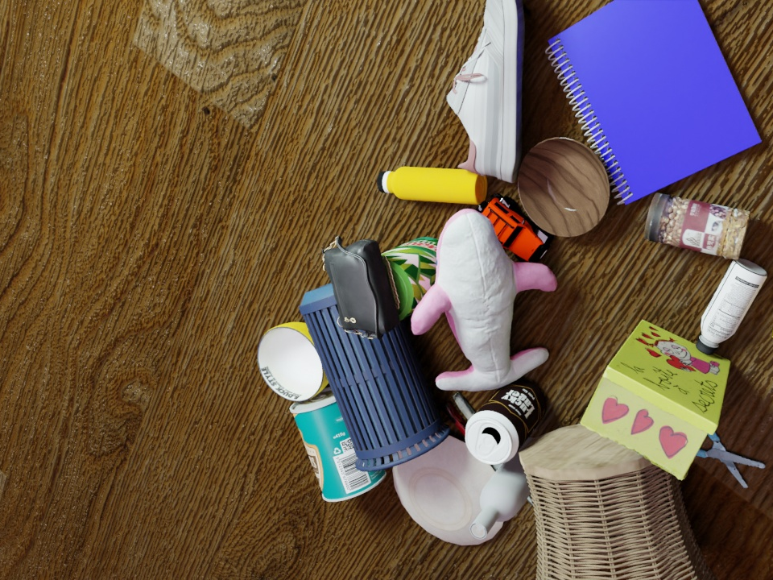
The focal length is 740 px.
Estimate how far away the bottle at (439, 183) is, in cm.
95.5
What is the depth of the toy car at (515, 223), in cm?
92.4
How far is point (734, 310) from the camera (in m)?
0.829
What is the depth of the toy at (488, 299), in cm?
92.2
